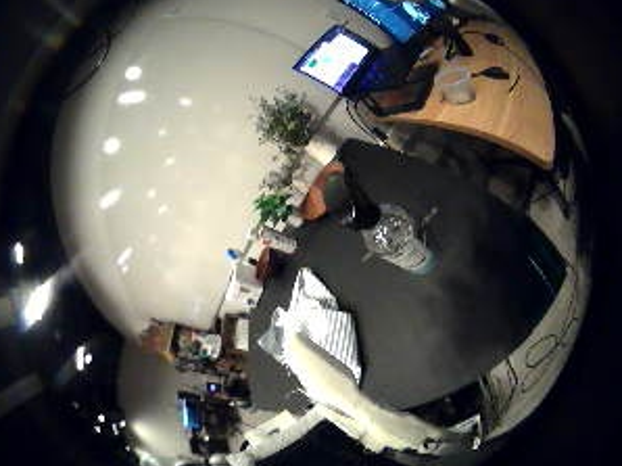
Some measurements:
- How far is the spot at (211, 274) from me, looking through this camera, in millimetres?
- approximately 1139 millimetres
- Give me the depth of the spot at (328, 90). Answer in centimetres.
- approximately 58.2 centimetres
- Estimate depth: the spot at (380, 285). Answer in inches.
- approximately 12.1 inches
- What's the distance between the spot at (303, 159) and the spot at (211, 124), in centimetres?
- approximately 49.7 centimetres
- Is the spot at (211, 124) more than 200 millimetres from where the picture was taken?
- yes
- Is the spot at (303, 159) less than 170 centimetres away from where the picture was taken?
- yes
